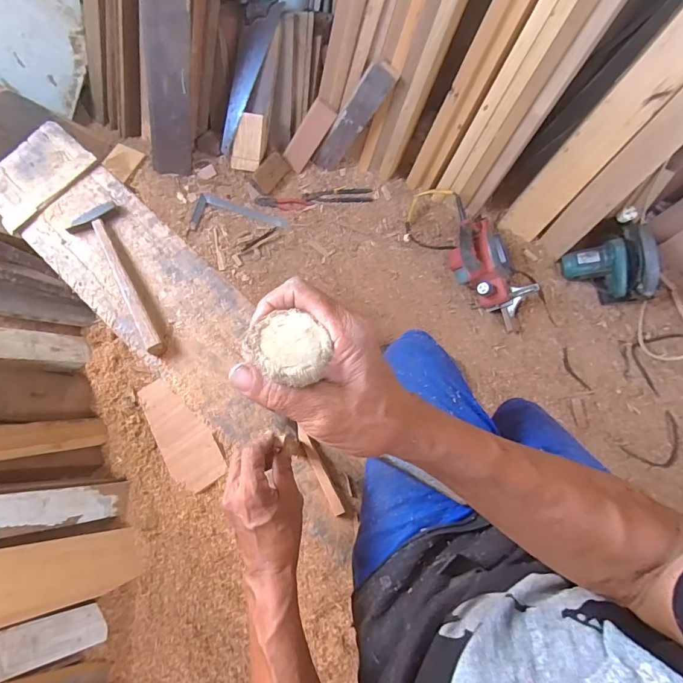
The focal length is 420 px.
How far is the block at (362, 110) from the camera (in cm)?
125.4
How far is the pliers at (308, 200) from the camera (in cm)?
139.0
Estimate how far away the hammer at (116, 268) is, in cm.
67.9
